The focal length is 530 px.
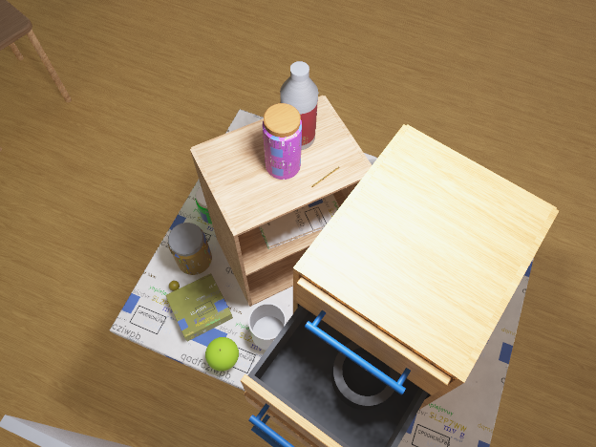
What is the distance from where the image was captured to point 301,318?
899 mm

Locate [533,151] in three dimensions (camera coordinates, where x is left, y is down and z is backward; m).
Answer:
(-1.081, -0.331, -2.426)

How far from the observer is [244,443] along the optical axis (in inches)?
73.42

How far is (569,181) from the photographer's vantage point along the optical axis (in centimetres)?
235.6

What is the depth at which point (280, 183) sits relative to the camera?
95.1 centimetres

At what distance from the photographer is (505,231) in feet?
2.560

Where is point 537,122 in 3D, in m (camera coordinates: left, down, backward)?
(-1.131, -0.476, -2.499)

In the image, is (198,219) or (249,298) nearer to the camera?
(249,298)

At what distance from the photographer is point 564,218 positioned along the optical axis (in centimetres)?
227.5

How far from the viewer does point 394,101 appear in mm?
2543

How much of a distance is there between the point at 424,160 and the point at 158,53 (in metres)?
2.168

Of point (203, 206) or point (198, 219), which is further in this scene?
point (198, 219)

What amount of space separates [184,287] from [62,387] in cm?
101.8

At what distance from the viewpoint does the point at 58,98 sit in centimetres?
252.3

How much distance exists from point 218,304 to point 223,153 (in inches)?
15.89

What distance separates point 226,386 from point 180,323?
83.1cm

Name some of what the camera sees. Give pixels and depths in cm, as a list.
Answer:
- mug [266,324]: 123.9 cm
- jar [189,248]: 118.7 cm
- bottle [302,99]: 86.3 cm

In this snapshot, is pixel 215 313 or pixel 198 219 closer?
pixel 215 313
